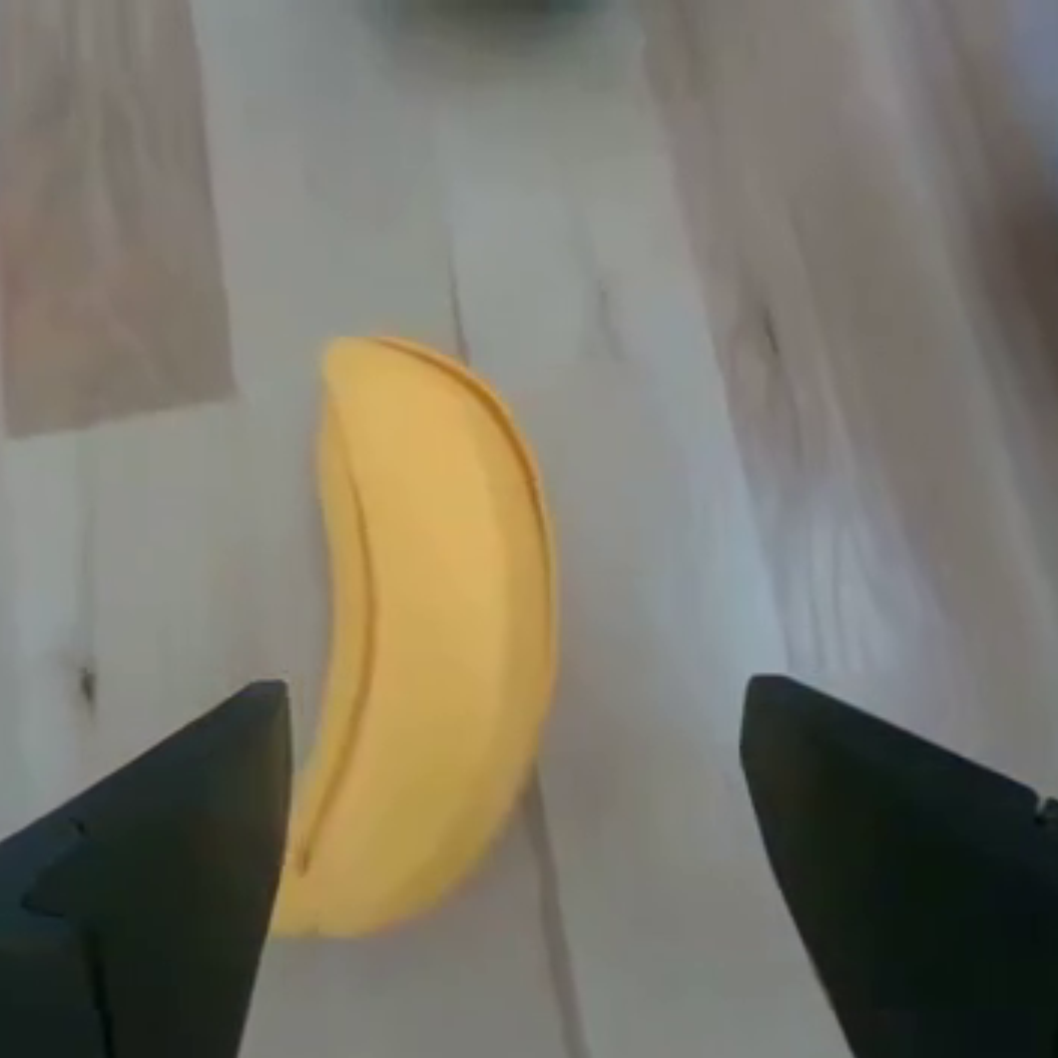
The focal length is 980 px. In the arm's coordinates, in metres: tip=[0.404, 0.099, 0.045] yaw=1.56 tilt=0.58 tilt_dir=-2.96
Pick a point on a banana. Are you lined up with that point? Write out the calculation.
Banana: pixel (440, 677)
Where the gripper would land: (529, 721)
Error right in the image ≈ -0.012 m
Error up in the image ≈ 0.006 m
Image right, in the arm's axes = (cos(yaw), sin(yaw)) = (cos(1.56), sin(1.56)) = (0.011, 1.000)
Image up, in the arm's axes = (-sin(yaw), cos(yaw)) = (-1.000, 0.011)
Move = error right * image right + error up * image up = -0.012 * (0.011, 1.000) + 0.006 * (-1.000, 0.011) = (-0.006, -0.012) m
New position = tip + move = (0.404, 0.099) + (-0.006, -0.012) = (0.398, 0.087) m
Length of the move = sqrt((-0.006)^2 + (-0.012)^2) = 0.013 m
Lined up (within 0.02 m)? 0.013 < 0.02, so yes
